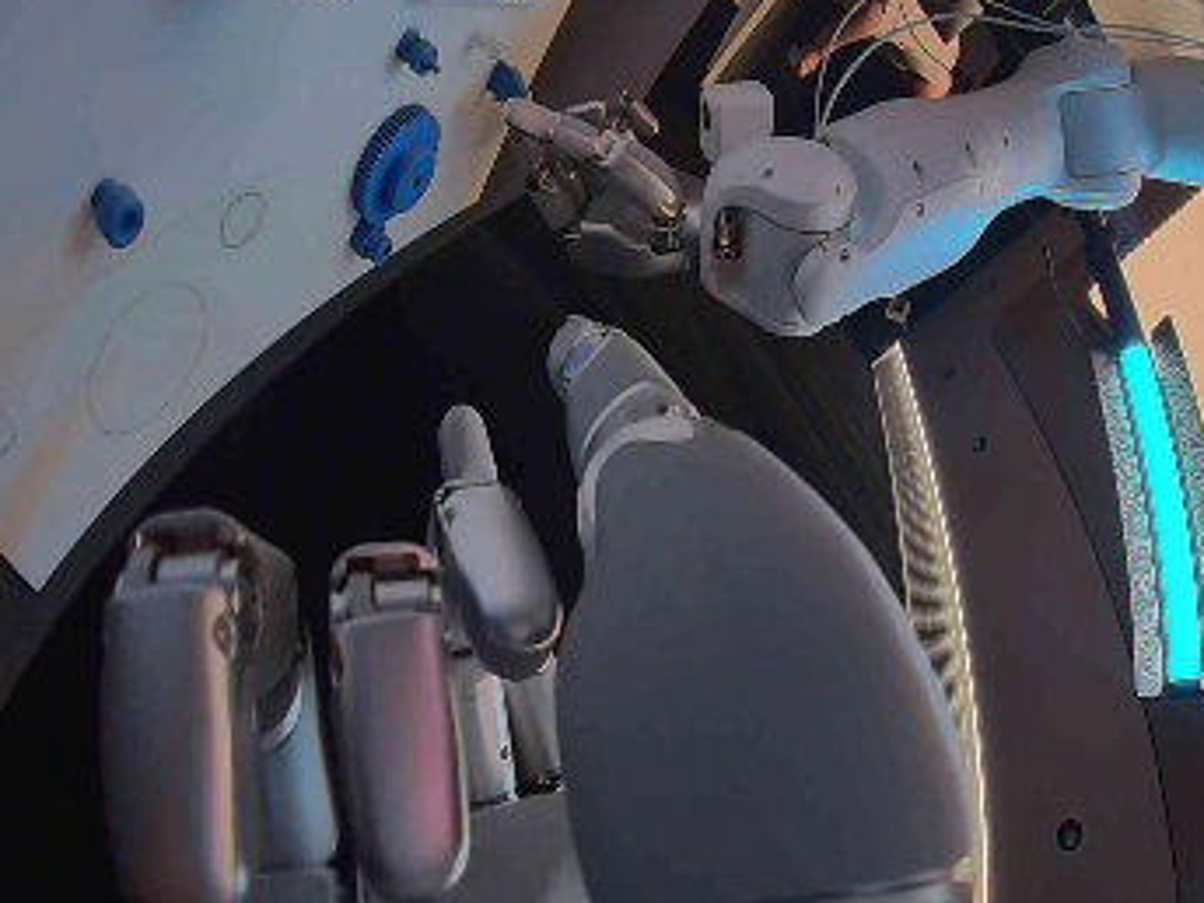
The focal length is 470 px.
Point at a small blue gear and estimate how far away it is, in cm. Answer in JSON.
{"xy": [397, 166], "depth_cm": 21.4}
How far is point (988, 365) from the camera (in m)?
1.67
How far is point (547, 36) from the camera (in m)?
0.27
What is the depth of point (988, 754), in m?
0.98
